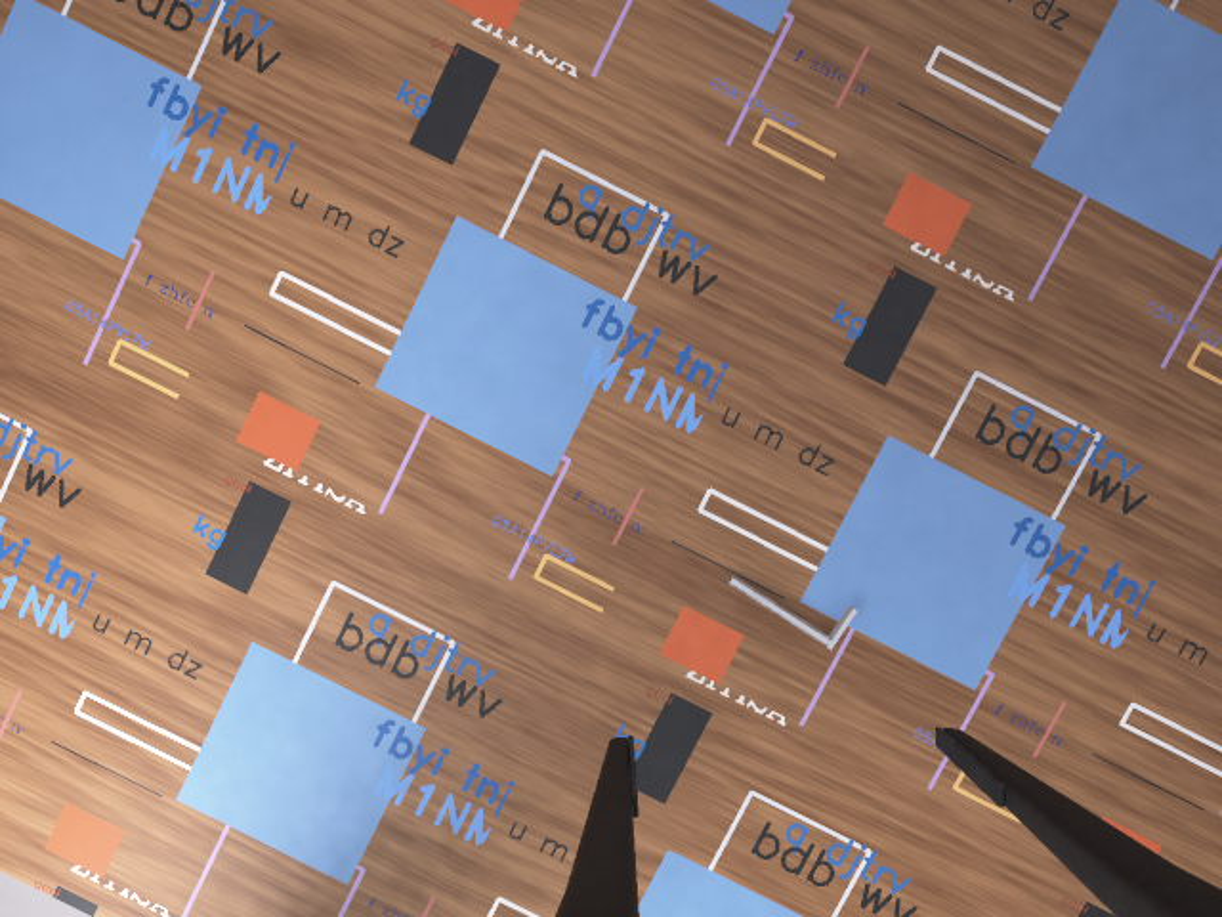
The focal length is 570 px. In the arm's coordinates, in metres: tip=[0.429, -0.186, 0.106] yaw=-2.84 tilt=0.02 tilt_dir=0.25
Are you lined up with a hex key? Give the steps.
Hex key: pixel (793, 618)
Spot straight below the gripper: (709, 601)
Gap right in the picture ~ 0.034 m
Gap up in the picture ~ -0.006 m
Picture right, in the arm's axes = (cos(yaw), sin(yaw)) = (cos(-2.84), sin(-2.84)) = (-0.955, -0.297)
Picture up, in the arm's axes = (-sin(yaw), cos(yaw)) = (0.297, -0.955)
Move = gap right * picture right + gap up * picture up = 0.034 * (-0.955, -0.297) + (-0.006) * (0.297, -0.955) = (-0.034, -0.004) m
New position = tip + move = (0.429, -0.186) + (-0.034, -0.004) = (0.395, -0.190) m
Distance to move = sqrt((-0.034)**2 + (-0.004)**2) = 0.034 m
Lined up (within 0.02 m)? 0.034 >= 0.02, so no
